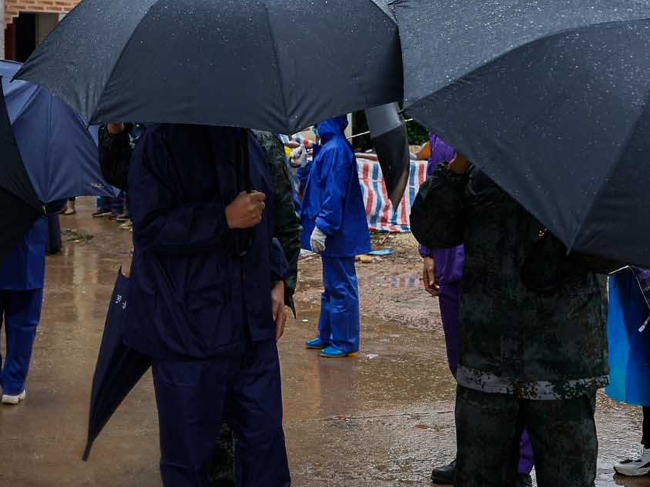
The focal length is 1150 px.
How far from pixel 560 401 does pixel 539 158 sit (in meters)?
1.05

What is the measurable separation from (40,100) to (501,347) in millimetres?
2966

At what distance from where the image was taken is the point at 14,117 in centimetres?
576

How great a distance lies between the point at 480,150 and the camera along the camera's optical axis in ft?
10.2

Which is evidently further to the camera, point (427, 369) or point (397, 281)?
point (397, 281)

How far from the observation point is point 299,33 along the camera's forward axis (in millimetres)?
3383

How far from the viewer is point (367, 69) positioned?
338cm

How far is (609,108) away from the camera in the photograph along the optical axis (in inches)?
124

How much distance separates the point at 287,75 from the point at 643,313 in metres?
2.64

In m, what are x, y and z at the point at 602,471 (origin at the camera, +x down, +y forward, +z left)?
(1.09, 5.87, -1.33)

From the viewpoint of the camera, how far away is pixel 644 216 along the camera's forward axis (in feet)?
10.2

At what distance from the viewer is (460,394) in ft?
13.2

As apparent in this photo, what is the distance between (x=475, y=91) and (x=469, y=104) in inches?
1.8

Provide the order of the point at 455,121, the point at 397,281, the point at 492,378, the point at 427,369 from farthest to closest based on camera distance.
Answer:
the point at 397,281 → the point at 427,369 → the point at 492,378 → the point at 455,121

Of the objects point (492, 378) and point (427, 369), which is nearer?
point (492, 378)

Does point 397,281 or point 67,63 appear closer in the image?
point 67,63

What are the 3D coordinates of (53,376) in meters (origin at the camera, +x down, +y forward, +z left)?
(0.87, 7.52, 1.78)

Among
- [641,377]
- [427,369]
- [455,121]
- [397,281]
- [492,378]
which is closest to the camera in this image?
[455,121]

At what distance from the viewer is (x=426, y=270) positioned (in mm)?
5418

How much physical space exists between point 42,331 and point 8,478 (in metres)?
3.67

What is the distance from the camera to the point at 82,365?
7877 millimetres

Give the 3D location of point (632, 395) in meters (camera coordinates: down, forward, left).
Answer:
(0.66, 5.36, -1.35)

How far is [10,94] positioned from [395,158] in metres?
2.04
